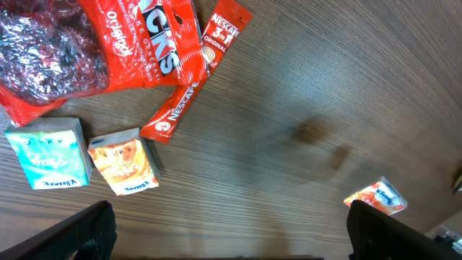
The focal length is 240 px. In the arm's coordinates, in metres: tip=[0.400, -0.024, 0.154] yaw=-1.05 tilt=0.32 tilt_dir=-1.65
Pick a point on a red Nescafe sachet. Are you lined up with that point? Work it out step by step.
Red Nescafe sachet: at (195, 72)
Where the gripper would land: (187, 73)
Gap right in the picture ≈ 0.007 m
Gap up in the picture ≈ 0.000 m
Picture right, in the arm's axes = (cos(yaw), sin(yaw)) = (cos(-1.05), sin(-1.05)) = (0.498, -0.867)
Picture up, in the arm's axes = (-sin(yaw), cos(yaw)) = (0.867, 0.498)
Move = gap right × picture right + gap up × picture up = 0.007 × (0.498, -0.867) + 0.000 × (0.867, 0.498) = (0.003, -0.006) m
Goal = tip + move = (0.400, -0.024) + (0.003, -0.006) = (0.403, -0.030) m
Length of the move = √(0.003² + (-0.006)²) = 0.007 m
Lined up (within 0.02 m)? 0.007 < 0.02, so yes
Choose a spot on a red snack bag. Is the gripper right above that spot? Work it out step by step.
Red snack bag: at (130, 43)
Where the gripper would land: (187, 73)
Gap right in the picture ≈ -0.039 m
Gap up in the picture ≈ 0.035 m
Picture right, in the arm's axes = (cos(yaw), sin(yaw)) = (cos(-1.05), sin(-1.05)) = (0.498, -0.867)
Picture up, in the arm's axes = (-sin(yaw), cos(yaw)) = (0.867, 0.498)
Move = gap right × picture right + gap up × picture up = -0.039 × (0.498, -0.867) + 0.035 × (0.867, 0.498) = (0.011, 0.051) m
Goal = tip + move = (0.400, -0.024) + (0.011, 0.051) = (0.411, 0.027) m
Length of the move = √(0.011² + 0.051²) = 0.052 m
Lined up (within 0.02 m)? 0.052 ≥ 0.02, so no
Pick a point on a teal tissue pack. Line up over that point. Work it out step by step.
Teal tissue pack: at (49, 153)
Where the gripper would land: (187, 73)
Gap right in the picture ≈ -0.132 m
Gap up in the picture ≈ -0.059 m
Picture right, in the arm's axes = (cos(yaw), sin(yaw)) = (cos(-1.05), sin(-1.05)) = (0.498, -0.867)
Picture up, in the arm's axes = (-sin(yaw), cos(yaw)) = (0.867, 0.498)
Move = gap right × picture right + gap up × picture up = -0.132 × (0.498, -0.867) + (-0.059) × (0.867, 0.498) = (-0.117, 0.085) m
Goal = tip + move = (0.400, -0.024) + (-0.117, 0.085) = (0.283, 0.061) m
Length of the move = √((-0.117)² + 0.085²) = 0.145 m
Lined up before the move (within 0.02 m)? 0.145 ≥ 0.02, so no
